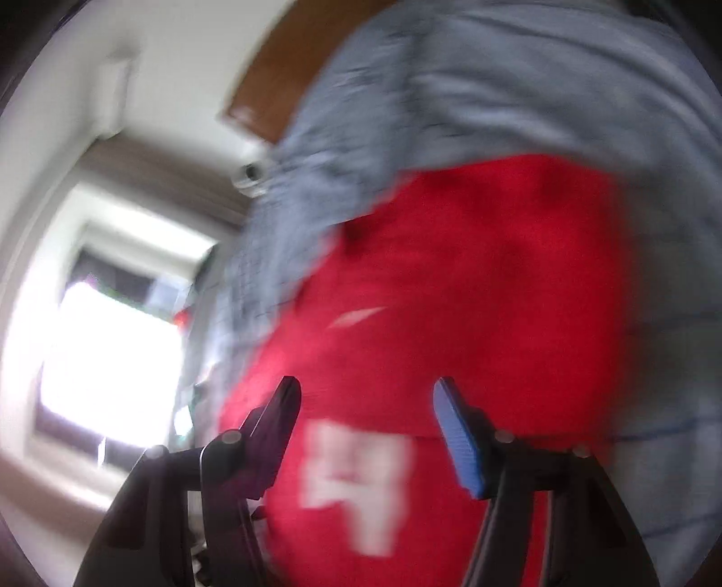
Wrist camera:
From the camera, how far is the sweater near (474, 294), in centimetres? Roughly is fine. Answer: 16
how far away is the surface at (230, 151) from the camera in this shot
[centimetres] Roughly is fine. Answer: 182
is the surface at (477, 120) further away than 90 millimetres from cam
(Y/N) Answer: Y.
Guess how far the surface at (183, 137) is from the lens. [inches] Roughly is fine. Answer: 63
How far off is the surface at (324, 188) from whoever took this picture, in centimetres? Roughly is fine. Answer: 50
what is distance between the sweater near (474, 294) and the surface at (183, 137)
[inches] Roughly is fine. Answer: 101
